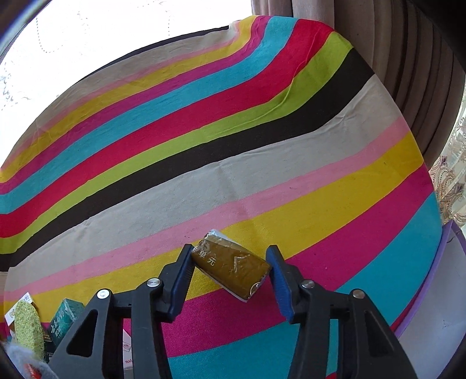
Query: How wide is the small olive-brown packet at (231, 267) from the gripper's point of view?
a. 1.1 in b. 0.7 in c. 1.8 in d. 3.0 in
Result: a
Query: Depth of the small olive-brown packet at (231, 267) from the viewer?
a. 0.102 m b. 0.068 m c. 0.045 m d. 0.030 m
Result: a
